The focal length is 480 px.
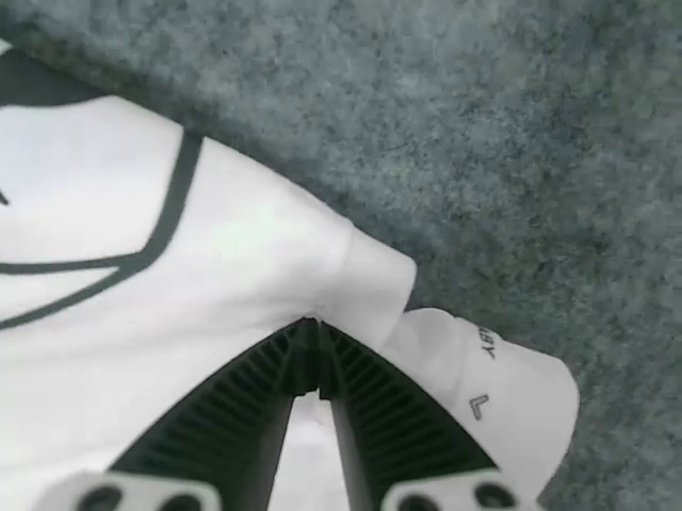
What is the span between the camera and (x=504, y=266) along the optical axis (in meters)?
0.134

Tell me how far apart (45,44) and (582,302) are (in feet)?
0.510

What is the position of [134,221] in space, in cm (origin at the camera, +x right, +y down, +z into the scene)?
(-5.4, -0.8, 12.9)

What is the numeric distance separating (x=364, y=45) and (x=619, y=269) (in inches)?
3.66

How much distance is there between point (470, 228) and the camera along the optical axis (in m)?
0.131

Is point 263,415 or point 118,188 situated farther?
point 118,188

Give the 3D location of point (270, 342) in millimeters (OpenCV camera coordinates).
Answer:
(-17, 23, 120)

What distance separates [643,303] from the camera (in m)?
0.139

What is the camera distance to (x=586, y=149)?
12.9cm

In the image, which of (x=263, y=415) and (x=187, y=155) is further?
(x=187, y=155)

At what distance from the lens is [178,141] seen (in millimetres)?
125

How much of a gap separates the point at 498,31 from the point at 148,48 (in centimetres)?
8.6

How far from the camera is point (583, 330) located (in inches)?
5.47

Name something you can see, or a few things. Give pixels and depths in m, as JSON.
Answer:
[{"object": "white cloth", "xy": [266, 246], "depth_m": 0.129}, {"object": "collar label", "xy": [480, 374], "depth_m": 0.133}]

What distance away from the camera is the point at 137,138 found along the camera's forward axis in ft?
0.408

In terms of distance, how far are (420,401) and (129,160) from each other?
93 mm

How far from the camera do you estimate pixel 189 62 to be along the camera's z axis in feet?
0.391
